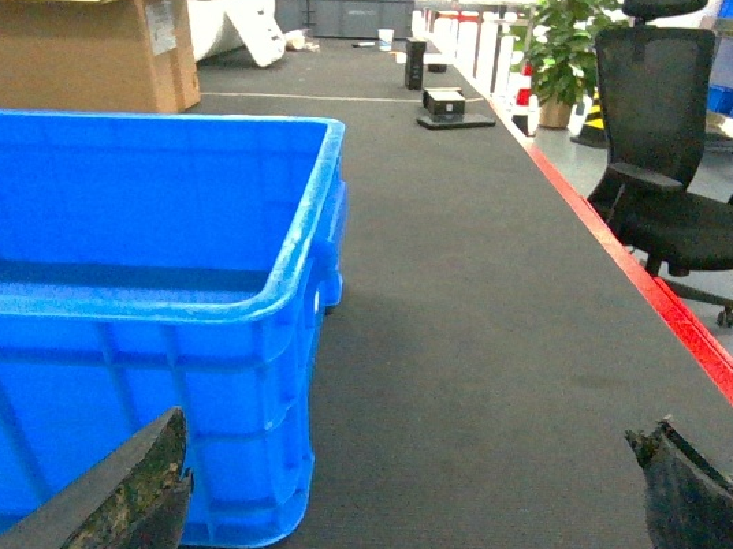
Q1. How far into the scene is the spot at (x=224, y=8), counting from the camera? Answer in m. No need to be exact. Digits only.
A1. 1.82

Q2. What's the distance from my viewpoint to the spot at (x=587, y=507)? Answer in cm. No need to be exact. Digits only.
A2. 34

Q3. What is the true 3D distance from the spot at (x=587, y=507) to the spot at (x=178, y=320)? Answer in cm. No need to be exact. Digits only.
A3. 28

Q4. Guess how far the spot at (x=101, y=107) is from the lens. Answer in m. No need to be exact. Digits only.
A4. 1.17

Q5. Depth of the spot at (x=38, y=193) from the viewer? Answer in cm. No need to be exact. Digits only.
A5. 54

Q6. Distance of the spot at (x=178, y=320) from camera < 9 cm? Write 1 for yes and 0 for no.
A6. 0

